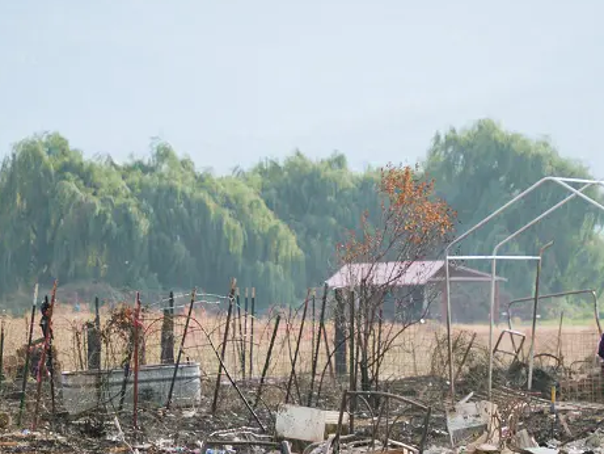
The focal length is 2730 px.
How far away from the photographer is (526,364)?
41880 mm

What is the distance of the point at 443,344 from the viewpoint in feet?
138

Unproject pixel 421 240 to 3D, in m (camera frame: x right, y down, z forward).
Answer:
(2.66, 0.31, 60.87)

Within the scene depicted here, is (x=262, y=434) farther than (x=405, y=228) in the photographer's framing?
No

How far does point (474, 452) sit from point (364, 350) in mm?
7847

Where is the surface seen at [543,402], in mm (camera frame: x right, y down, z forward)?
(3012, 2185, 34034)

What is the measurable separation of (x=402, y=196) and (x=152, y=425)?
106 ft

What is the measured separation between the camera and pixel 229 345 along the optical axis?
198 feet

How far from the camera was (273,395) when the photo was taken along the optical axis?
4164 cm

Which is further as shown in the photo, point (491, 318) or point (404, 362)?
point (404, 362)

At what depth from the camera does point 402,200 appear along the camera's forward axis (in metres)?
67.7

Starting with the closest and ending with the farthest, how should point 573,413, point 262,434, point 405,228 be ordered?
point 262,434, point 573,413, point 405,228

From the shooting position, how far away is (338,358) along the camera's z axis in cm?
4439

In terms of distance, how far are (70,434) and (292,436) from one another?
380 inches

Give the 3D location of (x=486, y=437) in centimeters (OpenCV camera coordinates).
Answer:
(188, 214, 2776)

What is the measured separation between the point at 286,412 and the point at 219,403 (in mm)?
14770

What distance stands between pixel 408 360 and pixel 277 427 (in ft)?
122

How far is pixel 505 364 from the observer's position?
4987 centimetres

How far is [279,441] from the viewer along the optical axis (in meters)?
23.3

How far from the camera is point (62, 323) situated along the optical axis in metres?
55.2

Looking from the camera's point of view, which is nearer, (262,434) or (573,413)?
(262,434)

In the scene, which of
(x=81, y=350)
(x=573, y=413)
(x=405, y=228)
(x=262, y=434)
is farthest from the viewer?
(x=405, y=228)

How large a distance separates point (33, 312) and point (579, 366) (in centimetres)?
1445
